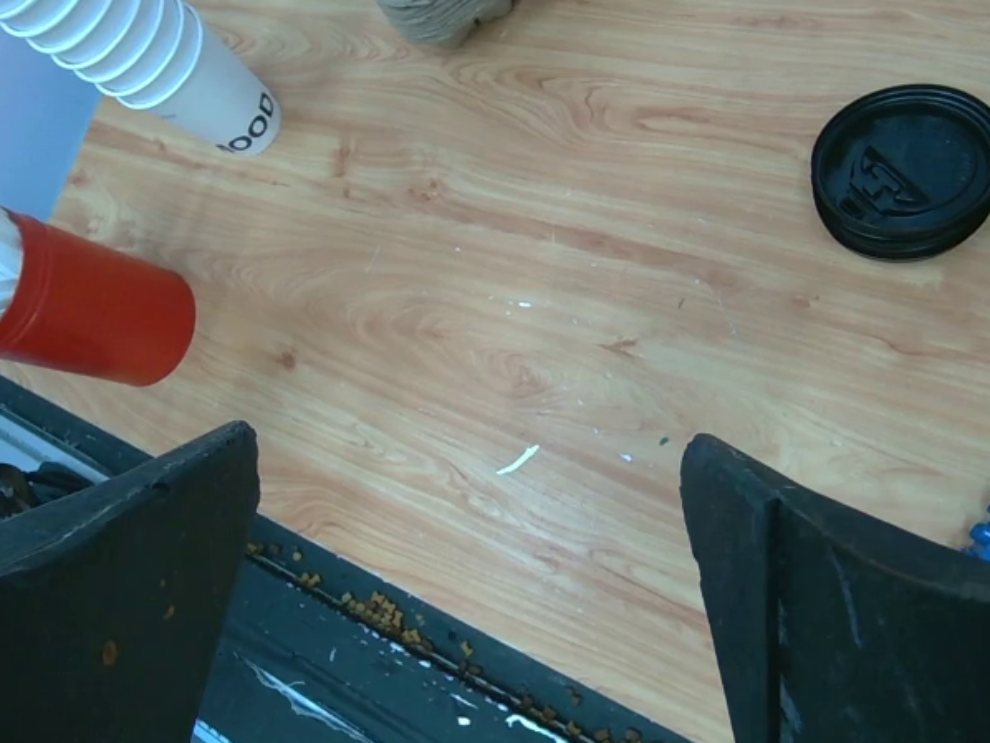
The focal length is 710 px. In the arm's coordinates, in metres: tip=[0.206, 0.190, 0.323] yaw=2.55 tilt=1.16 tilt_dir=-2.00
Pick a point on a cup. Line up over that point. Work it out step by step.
Cup: at (52, 5)
Going straight down, the gripper lands at: (677, 500)
Offset right in the image ≈ -0.321 m
Offset up in the image ≈ 0.291 m
Image right, in the arm's axes = (cos(yaw), sin(yaw)) = (cos(2.55), sin(2.55)) = (-0.830, 0.558)
Image up, in the arm's axes = (-sin(yaw), cos(yaw)) = (-0.558, -0.830)
Move = offset right × image right + offset up × image up = -0.321 × (-0.830, 0.558) + 0.291 × (-0.558, -0.830) = (0.104, -0.421) m
New position = tip + move = (0.206, 0.190) + (0.104, -0.421) = (0.310, -0.231) m
Distance to move = √(0.104² + (-0.421)²) = 0.434 m
Lined up before moving (within 0.02 m)? 0.434 ≥ 0.02, so no
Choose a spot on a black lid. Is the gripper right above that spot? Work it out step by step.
Black lid: at (909, 158)
Going straight down, the gripper lands at: (677, 500)
Offset right in the image ≈ 0.142 m
Offset up in the image ≈ 0.179 m
Image right, in the arm's axes = (cos(yaw), sin(yaw)) = (cos(2.55), sin(2.55)) = (-0.830, 0.558)
Image up, in the arm's axes = (-sin(yaw), cos(yaw)) = (-0.558, -0.830)
Move = offset right × image right + offset up × image up = 0.142 × (-0.830, 0.558) + 0.179 × (-0.558, -0.830) = (-0.218, -0.069) m
New position = tip + move = (0.206, 0.190) + (-0.218, -0.069) = (-0.012, 0.121) m
Distance to move = √((-0.218)² + (-0.069)²) = 0.229 m
Lined up (within 0.02 m)? 0.229 ≥ 0.02, so no
